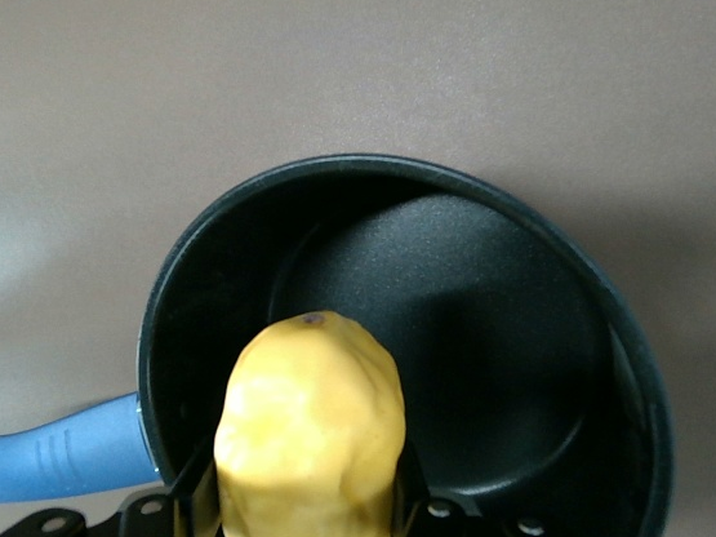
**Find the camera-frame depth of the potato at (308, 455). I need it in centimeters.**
11.9 cm

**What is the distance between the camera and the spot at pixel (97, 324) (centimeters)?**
30.6 cm

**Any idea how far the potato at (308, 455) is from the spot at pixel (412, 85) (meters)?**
0.162 m

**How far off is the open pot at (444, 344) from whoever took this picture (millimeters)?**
211 mm

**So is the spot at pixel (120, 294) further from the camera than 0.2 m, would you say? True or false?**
true

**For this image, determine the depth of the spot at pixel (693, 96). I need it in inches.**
7.3 in

